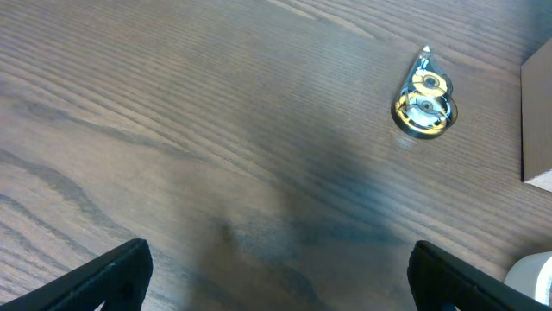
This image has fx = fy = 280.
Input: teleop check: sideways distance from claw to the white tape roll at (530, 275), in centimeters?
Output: right: 14.2 centimeters
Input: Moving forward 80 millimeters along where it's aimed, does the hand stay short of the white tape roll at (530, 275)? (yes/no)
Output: no
